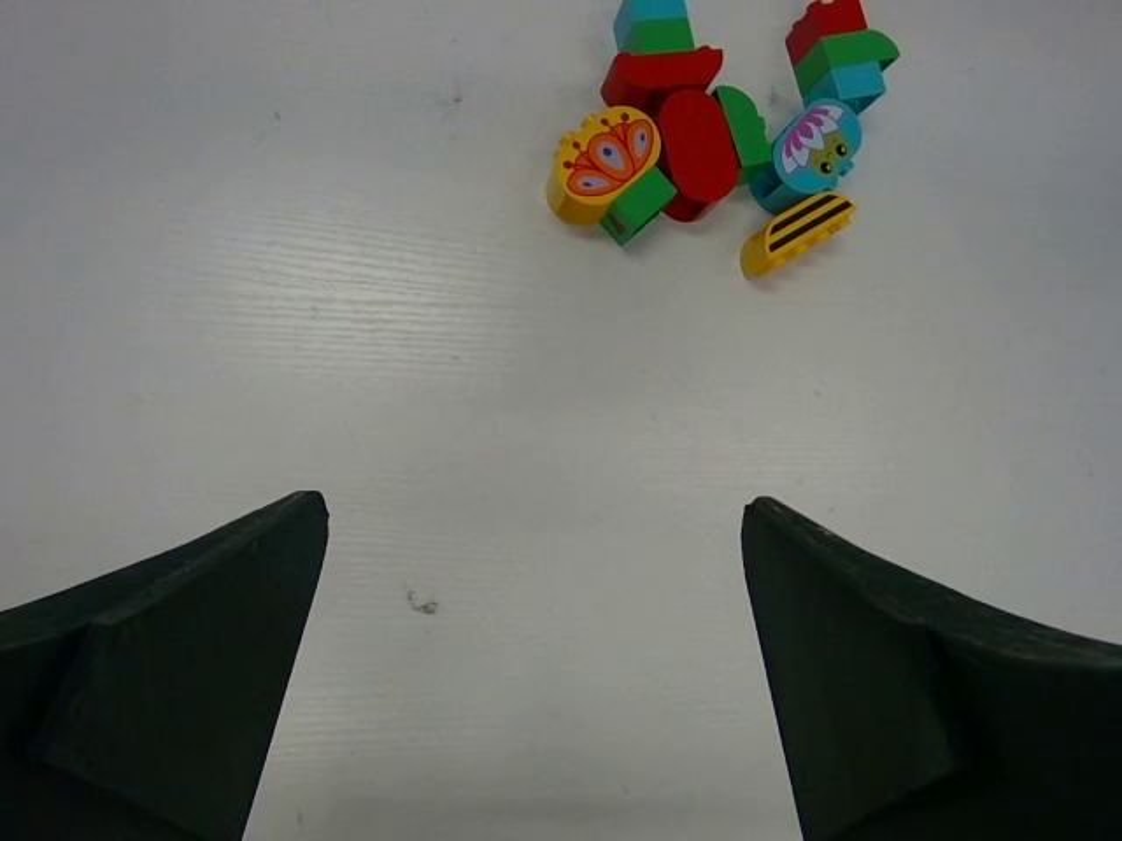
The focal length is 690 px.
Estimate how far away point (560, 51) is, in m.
0.39
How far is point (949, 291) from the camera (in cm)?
41.7
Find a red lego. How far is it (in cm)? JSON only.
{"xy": [698, 162], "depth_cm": 36.1}
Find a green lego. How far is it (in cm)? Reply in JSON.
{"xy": [644, 200], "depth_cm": 35.3}
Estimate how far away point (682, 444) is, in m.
0.38
